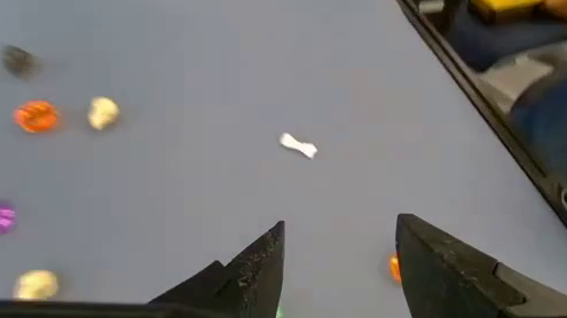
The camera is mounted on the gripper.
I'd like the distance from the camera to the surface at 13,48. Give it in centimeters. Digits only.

29.0

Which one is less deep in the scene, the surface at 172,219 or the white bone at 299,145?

surface at 172,219

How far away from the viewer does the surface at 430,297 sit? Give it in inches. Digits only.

3.2

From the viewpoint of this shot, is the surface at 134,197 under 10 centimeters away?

No.

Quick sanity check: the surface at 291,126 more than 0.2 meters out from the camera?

Yes.

